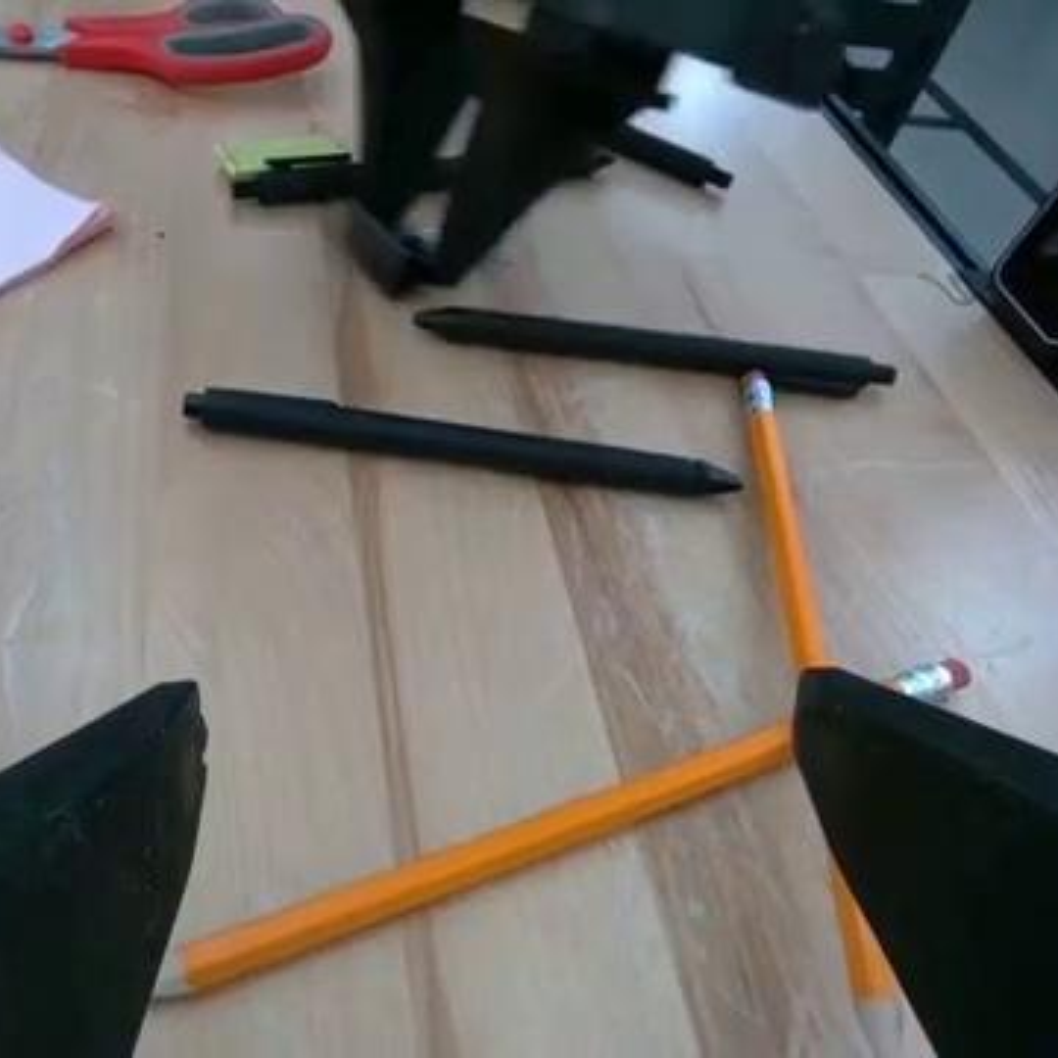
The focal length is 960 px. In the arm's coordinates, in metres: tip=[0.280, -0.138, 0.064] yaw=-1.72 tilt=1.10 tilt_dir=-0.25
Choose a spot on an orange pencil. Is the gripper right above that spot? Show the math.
Orange pencil: at (371, 900)
Spot straight below the gripper: (390, 938)
Offset right in the image ≈ -0.004 m
Offset up in the image ≈ 0.004 m
Image right, in the arm's axes = (cos(yaw), sin(yaw)) = (cos(-1.72), sin(-1.72)) = (-0.149, -0.989)
Image up, in the arm's axes = (-sin(yaw), cos(yaw)) = (0.989, -0.149)
Move = offset right * image right + offset up * image up = -0.004 * (-0.149, -0.989) + 0.004 * (0.989, -0.149) = (0.005, 0.003) m
Target = tip + move = (0.280, -0.138) + (0.005, 0.003) = (0.285, -0.135) m
Length of the move = sqrt(0.005^2 + 0.003^2) = 0.006 m
Lined up (within 0.02 m)? 0.006 < 0.02, so yes
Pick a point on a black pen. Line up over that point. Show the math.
Black pen: at (304, 421)
Spot straight below the gripper: (390, 938)
Offset right in the image ≈ -0.024 m
Offset up in the image ≈ 0.122 m
Image right, in the arm's axes = (cos(yaw), sin(yaw)) = (cos(-1.72), sin(-1.72)) = (-0.149, -0.989)
Image up, in the arm's axes = (-sin(yaw), cos(yaw)) = (0.989, -0.149)
Move = offset right * image right + offset up * image up = -0.024 * (-0.149, -0.989) + 0.122 * (0.989, -0.149) = (0.124, 0.006) m
Target = tip + move = (0.280, -0.138) + (0.124, 0.006) = (0.404, -0.132) m
Length of the move = sqrt(0.124^2 + 0.006^2) = 0.124 m
Already lined up (within 0.02 m)? 0.124 >= 0.02, so no
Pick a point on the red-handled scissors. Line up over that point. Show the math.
Red-handled scissors: at (213, 42)
Spot straight below the gripper: (390, 938)
Offset right in the image ≈ -0.075 m
Offset up in the image ≈ 0.322 m
Image right, in the arm's axes = (cos(yaw), sin(yaw)) = (cos(-1.72), sin(-1.72)) = (-0.149, -0.989)
Image up, in the arm's axes = (-sin(yaw), cos(yaw)) = (0.989, -0.149)
Move = offset right * image right + offset up * image up = -0.075 * (-0.149, -0.989) + 0.322 * (0.989, -0.149) = (0.330, 0.026) m
Target = tip + move = (0.280, -0.138) + (0.330, 0.026) = (0.610, -0.112) m
Length of the move = sqrt(0.330^2 + 0.026^2) = 0.331 m
Already lined up (within 0.02 m)? 0.331 >= 0.02, so no
